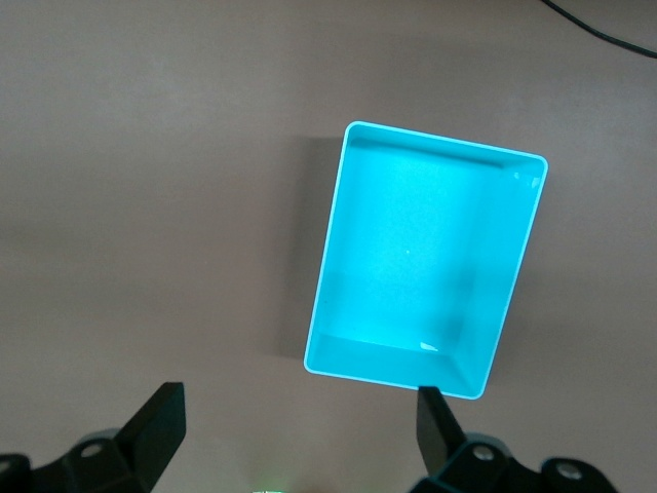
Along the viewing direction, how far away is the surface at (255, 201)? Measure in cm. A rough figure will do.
58
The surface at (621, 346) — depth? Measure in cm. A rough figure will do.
61
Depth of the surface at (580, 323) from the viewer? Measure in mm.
603
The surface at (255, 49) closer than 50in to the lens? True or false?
True
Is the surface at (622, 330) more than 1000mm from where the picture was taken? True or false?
False
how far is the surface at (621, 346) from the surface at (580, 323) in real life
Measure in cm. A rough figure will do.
8
